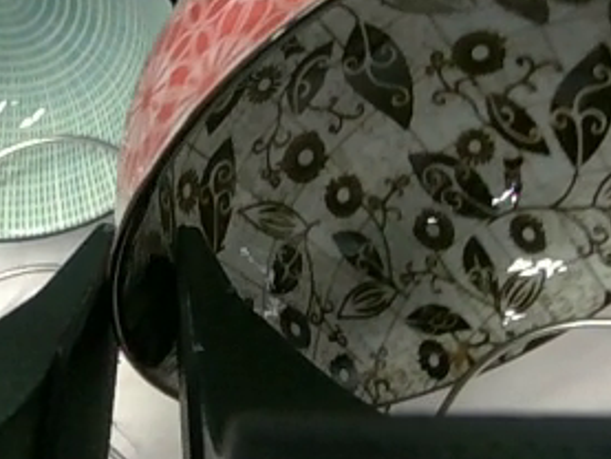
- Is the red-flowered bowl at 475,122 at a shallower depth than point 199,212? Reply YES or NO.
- NO
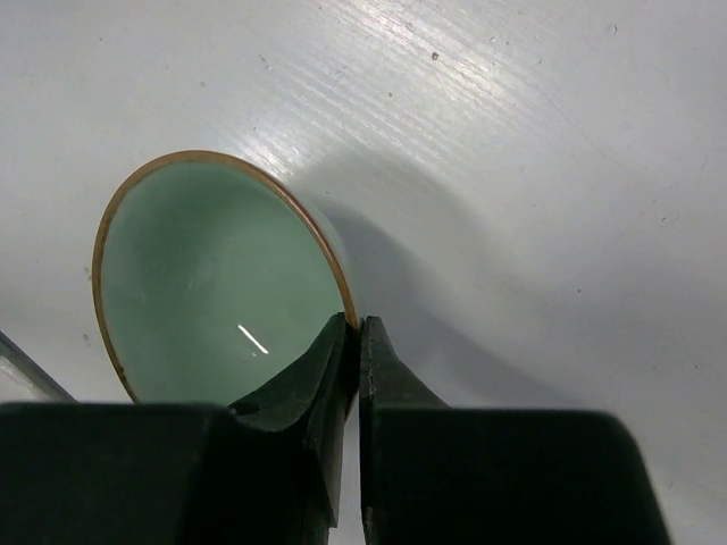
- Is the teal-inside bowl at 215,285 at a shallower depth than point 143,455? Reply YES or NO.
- NO
